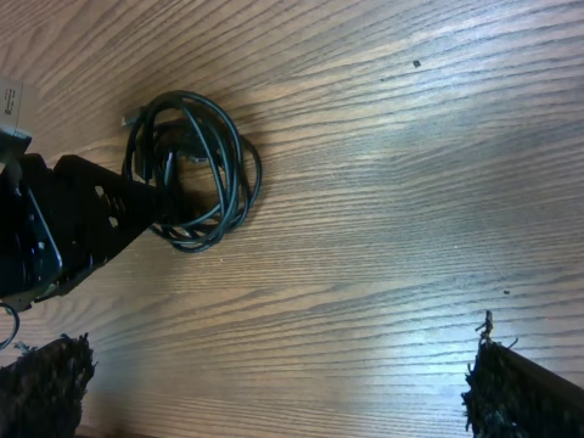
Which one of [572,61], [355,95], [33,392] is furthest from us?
[355,95]

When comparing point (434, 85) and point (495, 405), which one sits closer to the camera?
point (495, 405)

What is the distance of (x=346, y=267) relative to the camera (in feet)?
1.015

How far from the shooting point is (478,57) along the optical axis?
9.30 inches

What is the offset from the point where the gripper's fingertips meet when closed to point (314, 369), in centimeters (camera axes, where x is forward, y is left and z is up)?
(25.4, -2.2, -9.8)

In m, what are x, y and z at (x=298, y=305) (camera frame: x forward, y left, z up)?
(0.337, -0.006, -0.074)

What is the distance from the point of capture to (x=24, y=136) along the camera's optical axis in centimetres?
23.6

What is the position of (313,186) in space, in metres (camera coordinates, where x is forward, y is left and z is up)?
(0.302, -0.016, 0.025)

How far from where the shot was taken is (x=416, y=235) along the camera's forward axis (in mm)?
281

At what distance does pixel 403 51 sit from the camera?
0.252 m

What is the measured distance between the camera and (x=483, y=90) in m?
0.240

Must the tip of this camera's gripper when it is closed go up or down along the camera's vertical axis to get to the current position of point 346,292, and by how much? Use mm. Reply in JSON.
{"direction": "down", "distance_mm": 24}

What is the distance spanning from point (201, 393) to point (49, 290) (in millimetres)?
249

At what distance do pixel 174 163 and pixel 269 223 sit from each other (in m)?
0.097

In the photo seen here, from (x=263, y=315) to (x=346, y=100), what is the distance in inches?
7.81

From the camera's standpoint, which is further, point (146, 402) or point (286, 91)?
point (146, 402)

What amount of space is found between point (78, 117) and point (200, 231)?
18.3cm

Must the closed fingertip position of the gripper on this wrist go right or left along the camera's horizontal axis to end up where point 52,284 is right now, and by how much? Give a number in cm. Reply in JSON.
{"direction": "left", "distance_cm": 12.9}

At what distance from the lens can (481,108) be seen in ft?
0.798

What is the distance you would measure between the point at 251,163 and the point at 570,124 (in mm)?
213

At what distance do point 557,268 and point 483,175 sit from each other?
7.4 cm

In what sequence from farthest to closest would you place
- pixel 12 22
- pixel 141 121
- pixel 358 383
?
pixel 12 22 > pixel 358 383 > pixel 141 121

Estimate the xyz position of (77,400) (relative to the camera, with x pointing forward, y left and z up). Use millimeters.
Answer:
(90, 50, -42)

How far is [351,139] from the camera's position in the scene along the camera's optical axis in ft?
0.920

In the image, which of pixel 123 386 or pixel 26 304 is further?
pixel 123 386

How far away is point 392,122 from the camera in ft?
0.874

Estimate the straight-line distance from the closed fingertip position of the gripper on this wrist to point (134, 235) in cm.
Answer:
18.4
